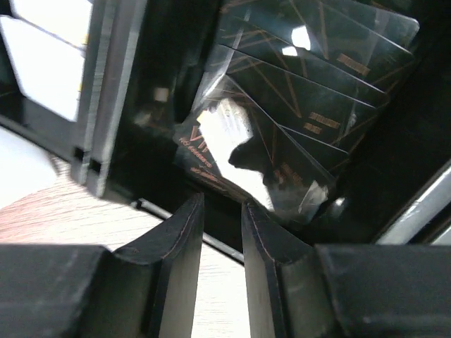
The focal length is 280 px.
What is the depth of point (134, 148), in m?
0.127
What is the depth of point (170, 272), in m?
0.063
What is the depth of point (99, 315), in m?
0.037
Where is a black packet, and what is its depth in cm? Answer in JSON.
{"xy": [251, 153], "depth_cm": 15.9}
